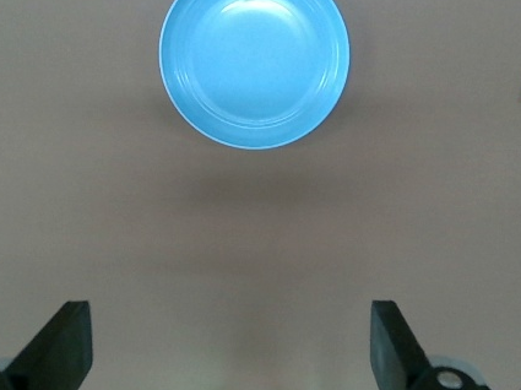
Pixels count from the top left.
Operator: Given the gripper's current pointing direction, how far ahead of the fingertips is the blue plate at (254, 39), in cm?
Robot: About 35.5 cm, forward only.
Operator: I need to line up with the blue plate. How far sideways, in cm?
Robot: About 0.1 cm right, I think.
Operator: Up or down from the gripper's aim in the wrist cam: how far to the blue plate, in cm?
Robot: 12.9 cm up in the tool frame.
